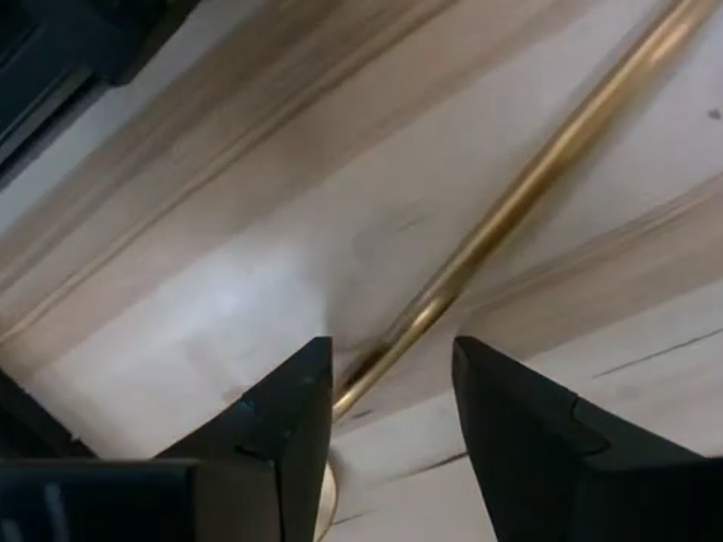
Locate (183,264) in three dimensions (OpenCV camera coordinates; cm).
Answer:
(-3.5, -0.1, 9.6)

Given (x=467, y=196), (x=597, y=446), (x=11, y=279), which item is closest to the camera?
(x=597, y=446)

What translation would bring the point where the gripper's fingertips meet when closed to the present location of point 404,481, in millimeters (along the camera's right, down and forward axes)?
(2, 31, 8)

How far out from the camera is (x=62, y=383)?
0.116 metres

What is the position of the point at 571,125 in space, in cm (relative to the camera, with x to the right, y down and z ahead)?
(3.2, -2.2, 7.5)

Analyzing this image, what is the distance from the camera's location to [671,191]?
78 mm

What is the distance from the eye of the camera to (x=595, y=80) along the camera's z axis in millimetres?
73

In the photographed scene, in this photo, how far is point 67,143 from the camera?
87 mm

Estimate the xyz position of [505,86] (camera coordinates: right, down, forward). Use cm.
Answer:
(2.2, -2.8, 7.4)

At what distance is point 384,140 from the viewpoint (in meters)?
0.080

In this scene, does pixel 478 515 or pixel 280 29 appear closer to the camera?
pixel 280 29

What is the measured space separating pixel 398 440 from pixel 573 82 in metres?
0.080

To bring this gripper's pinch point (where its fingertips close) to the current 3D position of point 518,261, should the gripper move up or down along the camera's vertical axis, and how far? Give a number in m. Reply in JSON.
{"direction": "up", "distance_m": 0.022}

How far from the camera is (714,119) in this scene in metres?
0.073

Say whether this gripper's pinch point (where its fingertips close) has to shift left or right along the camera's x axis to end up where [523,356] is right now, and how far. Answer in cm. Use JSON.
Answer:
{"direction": "right", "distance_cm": 2.4}

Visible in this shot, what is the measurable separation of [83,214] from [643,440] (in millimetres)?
101

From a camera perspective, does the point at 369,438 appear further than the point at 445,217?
Yes

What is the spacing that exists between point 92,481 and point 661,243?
0.286 ft

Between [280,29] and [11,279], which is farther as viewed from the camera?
[11,279]

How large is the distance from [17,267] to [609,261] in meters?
0.117

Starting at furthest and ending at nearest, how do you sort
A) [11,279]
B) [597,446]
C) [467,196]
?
1. [11,279]
2. [467,196]
3. [597,446]

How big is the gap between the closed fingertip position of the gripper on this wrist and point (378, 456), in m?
0.025

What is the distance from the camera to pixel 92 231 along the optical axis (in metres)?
0.095

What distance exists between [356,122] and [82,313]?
7.4 cm

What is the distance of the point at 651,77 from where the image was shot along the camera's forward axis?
0.071 m

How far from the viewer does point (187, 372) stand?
0.109 meters
